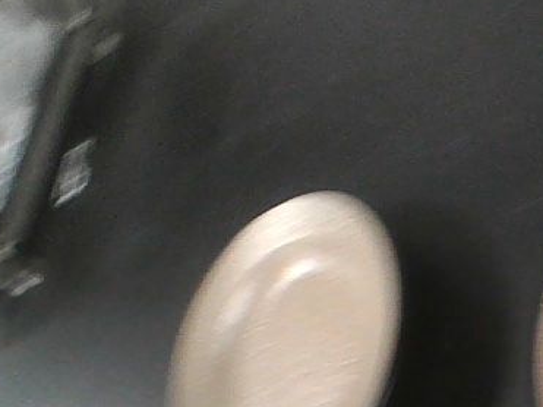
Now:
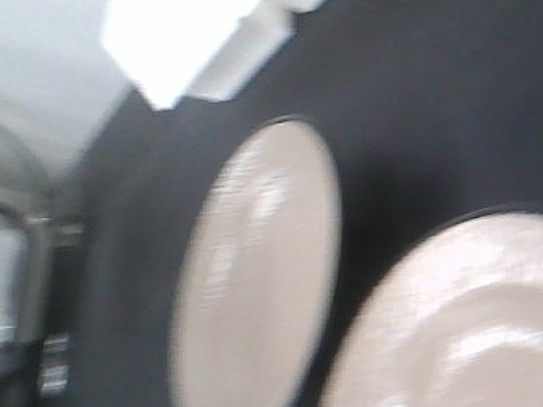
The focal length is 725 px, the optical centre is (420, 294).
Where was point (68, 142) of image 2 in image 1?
out of view
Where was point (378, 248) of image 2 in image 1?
out of view
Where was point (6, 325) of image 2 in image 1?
[25, 124]
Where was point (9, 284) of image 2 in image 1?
[38, 82]
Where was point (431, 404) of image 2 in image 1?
out of view
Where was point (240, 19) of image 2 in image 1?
out of view
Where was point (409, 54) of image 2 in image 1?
out of view
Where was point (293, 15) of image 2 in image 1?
out of view
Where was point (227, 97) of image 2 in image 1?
out of view
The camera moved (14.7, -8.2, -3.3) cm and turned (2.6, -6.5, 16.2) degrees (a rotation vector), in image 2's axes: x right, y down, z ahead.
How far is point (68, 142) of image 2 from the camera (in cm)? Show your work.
Same point in image 1: out of view, so can't triangulate
Depth ~ 123.3 cm
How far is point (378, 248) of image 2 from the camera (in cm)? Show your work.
Same point in image 1: out of view, so can't triangulate
Depth ~ 44.5 cm
